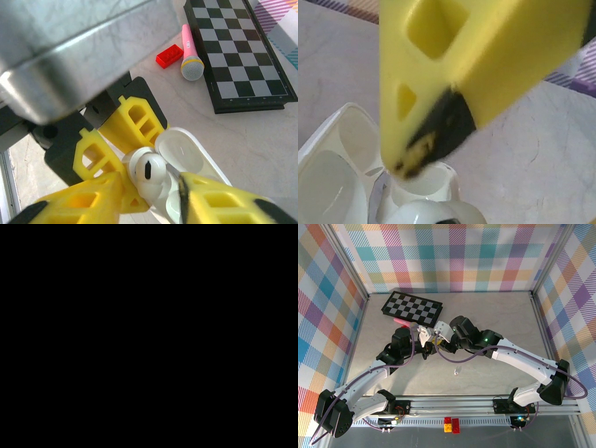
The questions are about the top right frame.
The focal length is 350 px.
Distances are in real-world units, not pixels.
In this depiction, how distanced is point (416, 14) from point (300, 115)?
443mm

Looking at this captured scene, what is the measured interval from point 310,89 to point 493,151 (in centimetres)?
28.4

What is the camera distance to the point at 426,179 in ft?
0.300

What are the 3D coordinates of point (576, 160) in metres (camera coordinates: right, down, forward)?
(0.181, 0.069, 0.504)

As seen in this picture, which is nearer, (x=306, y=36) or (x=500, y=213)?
(x=500, y=213)

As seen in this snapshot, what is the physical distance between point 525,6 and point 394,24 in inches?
0.88

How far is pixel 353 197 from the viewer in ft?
0.222

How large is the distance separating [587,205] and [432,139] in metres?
0.426

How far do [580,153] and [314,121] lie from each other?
1.250 ft

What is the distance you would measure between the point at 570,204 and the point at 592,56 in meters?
0.371

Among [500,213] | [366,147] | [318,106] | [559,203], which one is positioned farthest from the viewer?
[318,106]

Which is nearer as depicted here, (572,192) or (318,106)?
(572,192)

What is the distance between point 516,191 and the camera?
1.413 feet

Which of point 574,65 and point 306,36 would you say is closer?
point 306,36

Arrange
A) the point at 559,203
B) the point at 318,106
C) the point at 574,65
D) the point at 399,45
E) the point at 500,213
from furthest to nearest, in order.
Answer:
the point at 574,65 > the point at 318,106 > the point at 559,203 > the point at 500,213 > the point at 399,45

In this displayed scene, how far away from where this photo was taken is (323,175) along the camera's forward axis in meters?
0.062

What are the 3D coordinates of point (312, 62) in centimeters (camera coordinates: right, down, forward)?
(-22.5, -8.4, 57.1)

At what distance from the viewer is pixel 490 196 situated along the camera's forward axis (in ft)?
1.360

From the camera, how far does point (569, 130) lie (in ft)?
1.832

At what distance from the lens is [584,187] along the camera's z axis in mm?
463

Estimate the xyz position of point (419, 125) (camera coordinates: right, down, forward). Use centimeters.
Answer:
(-0.5, 0.2, 5.9)

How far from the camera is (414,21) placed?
0.209 ft

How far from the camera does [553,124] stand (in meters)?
0.563
